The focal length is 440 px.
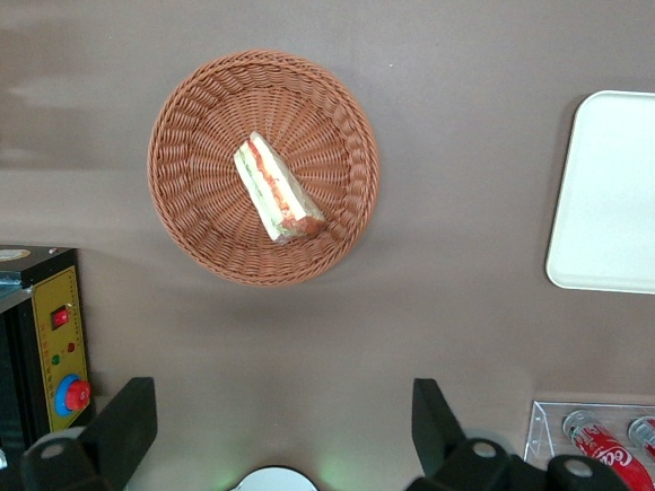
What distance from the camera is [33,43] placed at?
56.6 centimetres

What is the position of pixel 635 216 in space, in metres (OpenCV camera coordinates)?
(0.418, -0.040, 0.598)

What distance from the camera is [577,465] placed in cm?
9.7

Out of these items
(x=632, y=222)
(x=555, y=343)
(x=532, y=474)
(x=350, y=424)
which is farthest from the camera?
(x=350, y=424)

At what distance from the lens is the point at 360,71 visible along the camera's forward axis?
1.853 ft

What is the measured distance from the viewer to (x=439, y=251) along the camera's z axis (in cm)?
62.2

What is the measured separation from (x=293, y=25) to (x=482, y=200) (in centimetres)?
34.0

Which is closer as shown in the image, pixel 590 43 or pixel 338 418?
pixel 590 43

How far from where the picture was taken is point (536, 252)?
0.618 metres

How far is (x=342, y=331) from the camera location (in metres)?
0.657

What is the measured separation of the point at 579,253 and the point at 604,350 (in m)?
0.162

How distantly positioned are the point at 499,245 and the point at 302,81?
13.73 inches

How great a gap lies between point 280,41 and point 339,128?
13.4 centimetres

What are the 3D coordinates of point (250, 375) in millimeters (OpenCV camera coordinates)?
(-121, 202, 680)

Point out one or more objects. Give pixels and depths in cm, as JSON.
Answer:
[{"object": "basket", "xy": [193, 126], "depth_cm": 57.1}, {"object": "sandwich", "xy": [276, 187], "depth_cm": 50.9}, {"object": "tray", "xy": [622, 194], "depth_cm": 59.1}]

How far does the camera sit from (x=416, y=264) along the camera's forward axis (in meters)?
0.628

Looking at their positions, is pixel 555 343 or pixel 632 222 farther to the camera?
pixel 555 343

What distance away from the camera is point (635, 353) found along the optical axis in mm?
653
